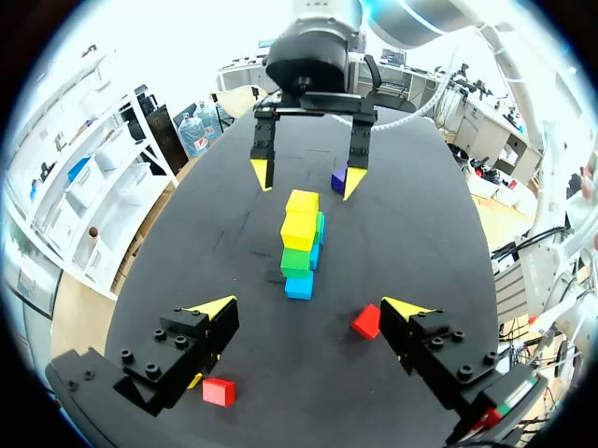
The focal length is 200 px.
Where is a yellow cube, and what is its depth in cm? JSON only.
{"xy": [297, 232], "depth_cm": 19.5}
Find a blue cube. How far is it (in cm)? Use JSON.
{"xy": [297, 288], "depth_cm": 22.1}
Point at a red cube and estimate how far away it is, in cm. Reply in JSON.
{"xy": [366, 322], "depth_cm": 19.6}
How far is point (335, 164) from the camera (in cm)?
39.2
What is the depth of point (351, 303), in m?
0.237
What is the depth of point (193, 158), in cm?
176.0
